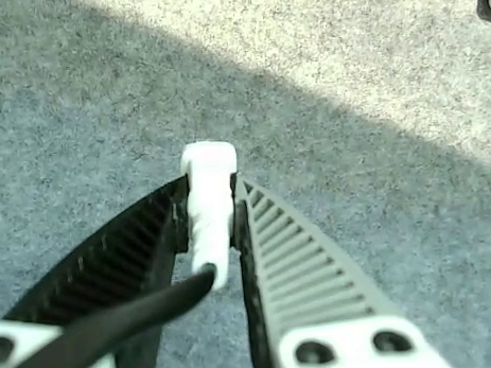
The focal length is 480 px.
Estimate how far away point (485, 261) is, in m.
0.208
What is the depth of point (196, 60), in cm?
19.1
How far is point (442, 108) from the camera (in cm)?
20.4
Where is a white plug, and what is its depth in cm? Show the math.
Location: (207, 213)
Edges: (188, 215), (232, 215)
Apparent size = 232 - 188 = 44 px
True size: about 1.1 cm
Distance = focal length * true size / apparent size = 480 * 1.1 / 44 = 12.0 cm
